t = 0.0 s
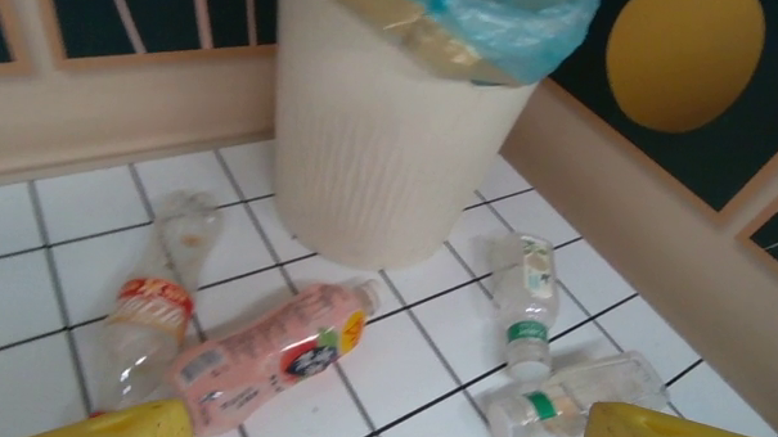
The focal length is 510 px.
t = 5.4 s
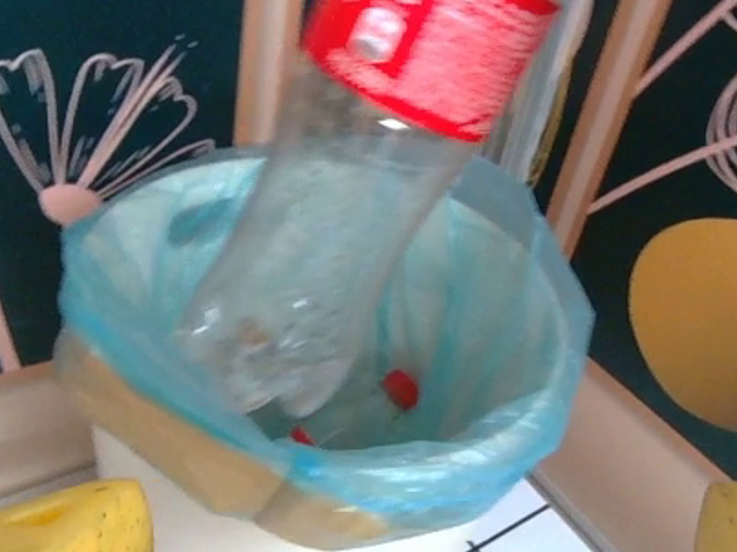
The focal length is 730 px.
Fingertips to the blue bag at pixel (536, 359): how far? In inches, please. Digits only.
11.5
